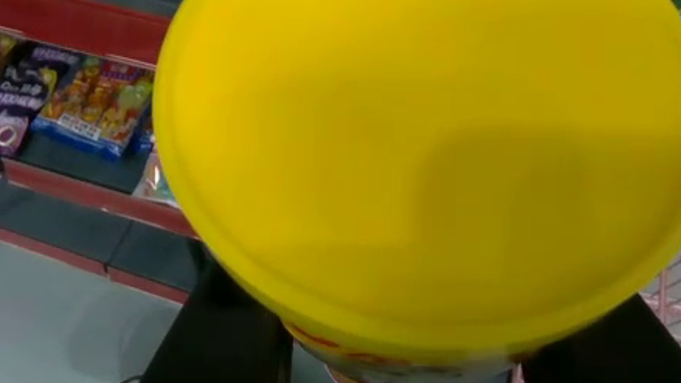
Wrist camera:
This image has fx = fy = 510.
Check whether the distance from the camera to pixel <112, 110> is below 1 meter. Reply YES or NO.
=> YES
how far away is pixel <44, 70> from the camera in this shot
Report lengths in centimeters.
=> 86 centimeters
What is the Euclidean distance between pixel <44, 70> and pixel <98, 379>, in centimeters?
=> 68 centimeters
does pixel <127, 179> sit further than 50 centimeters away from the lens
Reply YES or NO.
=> YES
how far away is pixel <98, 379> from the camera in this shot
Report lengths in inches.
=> 45 inches
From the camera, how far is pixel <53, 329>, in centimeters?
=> 120 centimeters
